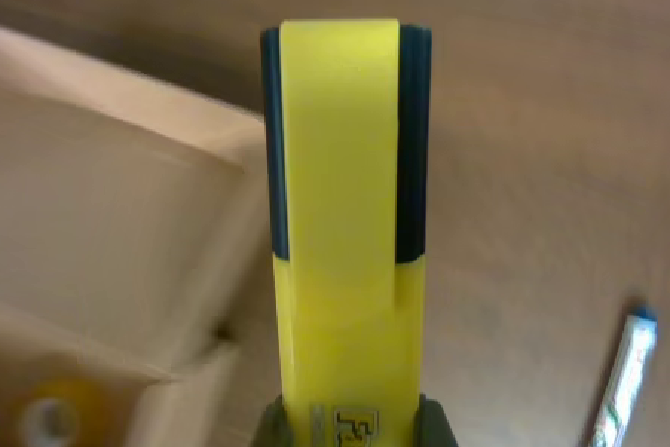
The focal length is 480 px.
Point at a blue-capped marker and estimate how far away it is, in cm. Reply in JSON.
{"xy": [639, 334], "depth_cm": 29.1}
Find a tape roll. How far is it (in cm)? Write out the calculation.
Location: (61, 413)
Endpoints: (17, 423), (104, 423)
Span in pixels = 104 − 17 = 87 px
Physical span ≈ 6.4 cm
Depth = focal length × physical span ÷ span in pixels = 480 × 6.4 ÷ 87 = 35.3 cm
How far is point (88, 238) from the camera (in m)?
0.26
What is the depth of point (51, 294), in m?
0.24
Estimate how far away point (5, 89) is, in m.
0.29
